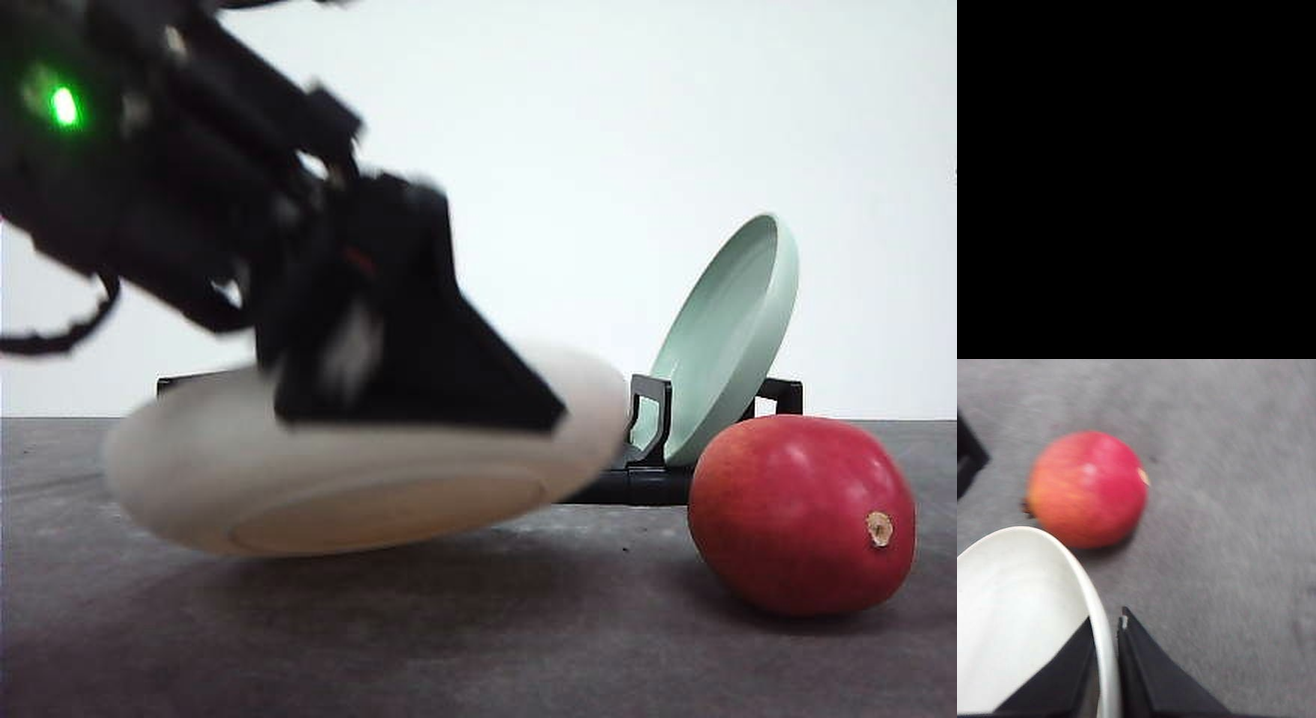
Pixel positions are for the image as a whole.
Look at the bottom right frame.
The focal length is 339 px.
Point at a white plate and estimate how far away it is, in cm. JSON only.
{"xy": [990, 637], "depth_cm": 20.7}
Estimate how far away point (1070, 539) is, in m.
0.216
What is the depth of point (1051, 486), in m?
0.202
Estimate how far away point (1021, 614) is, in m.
0.192
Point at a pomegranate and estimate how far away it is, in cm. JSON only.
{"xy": [1087, 488], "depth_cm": 19.6}
